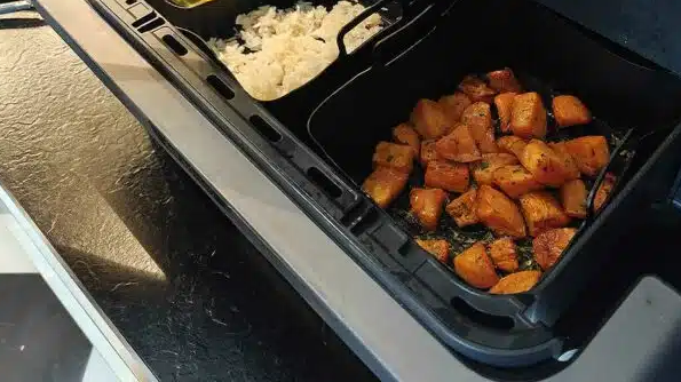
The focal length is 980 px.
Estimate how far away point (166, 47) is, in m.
0.602
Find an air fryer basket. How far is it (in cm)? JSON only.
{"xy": [533, 56], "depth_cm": 70.9}
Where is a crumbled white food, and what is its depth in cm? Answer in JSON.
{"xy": [288, 44], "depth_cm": 71.0}
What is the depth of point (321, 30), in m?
0.729
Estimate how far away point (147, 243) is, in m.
0.611
